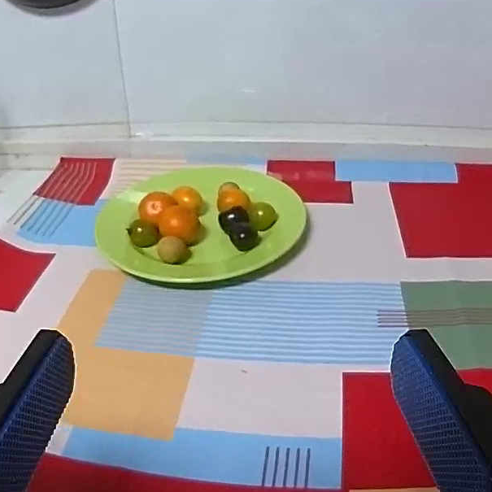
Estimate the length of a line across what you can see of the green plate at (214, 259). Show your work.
Actual size: about 21.7 cm
Edge pixels: (95, 232), (306, 219)
Size in the image = sqrt((306 - 95)^2 + (232 - 219)^2) = 211 px
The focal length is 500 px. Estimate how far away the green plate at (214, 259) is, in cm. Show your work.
Distance = focal length * actual size / size in the image = 500 * 21.7 / 211 = 51.4 cm
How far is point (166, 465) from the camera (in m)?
0.28
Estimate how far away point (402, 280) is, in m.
0.43
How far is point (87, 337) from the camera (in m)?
0.39
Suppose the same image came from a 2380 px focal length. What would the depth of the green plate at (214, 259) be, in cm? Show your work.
Distance = focal length * actual size / size in the image = 2380 * 21.7 / 211 = 244.8 cm
